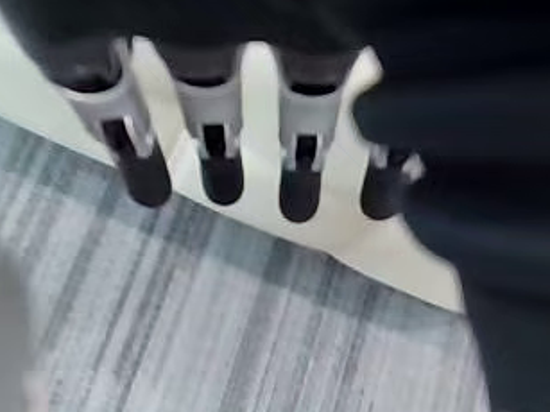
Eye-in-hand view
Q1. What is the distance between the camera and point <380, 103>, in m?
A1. 0.099 metres

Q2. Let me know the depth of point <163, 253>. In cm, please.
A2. 67.0 centimetres

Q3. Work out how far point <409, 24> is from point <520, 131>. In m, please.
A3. 0.025 metres

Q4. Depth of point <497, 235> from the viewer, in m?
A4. 0.092 metres

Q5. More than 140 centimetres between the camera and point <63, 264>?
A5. No

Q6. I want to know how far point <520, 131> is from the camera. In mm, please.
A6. 85 millimetres

